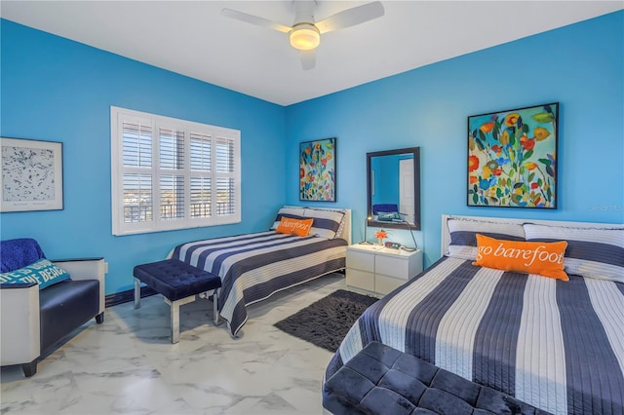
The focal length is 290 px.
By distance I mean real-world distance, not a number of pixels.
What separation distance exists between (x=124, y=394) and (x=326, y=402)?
54.2 inches

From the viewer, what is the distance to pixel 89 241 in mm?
2965

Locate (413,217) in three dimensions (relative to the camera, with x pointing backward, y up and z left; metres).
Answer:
(-3.56, -0.13, -1.24)

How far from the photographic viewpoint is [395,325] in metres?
1.51

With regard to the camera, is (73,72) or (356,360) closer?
(356,360)

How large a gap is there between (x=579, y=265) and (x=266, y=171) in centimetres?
388

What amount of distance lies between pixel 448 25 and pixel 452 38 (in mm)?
256

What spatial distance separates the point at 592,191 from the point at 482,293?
1649mm

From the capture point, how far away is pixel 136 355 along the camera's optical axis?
2.17m

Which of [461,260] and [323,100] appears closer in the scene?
[461,260]

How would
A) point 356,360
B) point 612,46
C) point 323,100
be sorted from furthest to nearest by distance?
point 323,100
point 612,46
point 356,360

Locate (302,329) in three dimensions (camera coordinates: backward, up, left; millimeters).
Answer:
(-2561, -1075, 81)

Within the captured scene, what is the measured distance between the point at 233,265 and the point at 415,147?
247cm

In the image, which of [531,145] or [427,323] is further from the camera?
[531,145]

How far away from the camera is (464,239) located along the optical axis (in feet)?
9.32

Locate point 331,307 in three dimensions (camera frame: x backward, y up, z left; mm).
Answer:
(-3012, -1032, -196)

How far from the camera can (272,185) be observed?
15.9 ft

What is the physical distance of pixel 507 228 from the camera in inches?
108

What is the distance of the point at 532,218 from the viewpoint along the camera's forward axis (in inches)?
110

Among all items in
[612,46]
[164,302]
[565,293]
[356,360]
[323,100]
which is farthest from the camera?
[323,100]

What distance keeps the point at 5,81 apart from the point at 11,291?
1.85m

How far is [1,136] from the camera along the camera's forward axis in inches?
96.8

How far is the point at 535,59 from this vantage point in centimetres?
274
